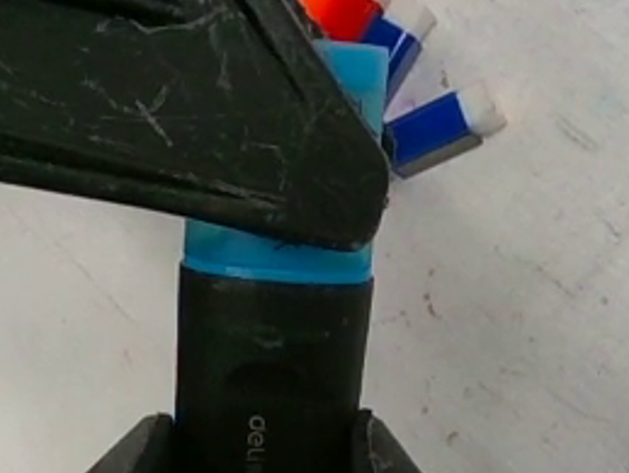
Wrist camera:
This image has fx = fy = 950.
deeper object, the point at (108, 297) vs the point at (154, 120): the point at (108, 297)
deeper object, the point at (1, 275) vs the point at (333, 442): the point at (1, 275)
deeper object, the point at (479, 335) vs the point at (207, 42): the point at (479, 335)
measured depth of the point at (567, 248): 22.7 cm
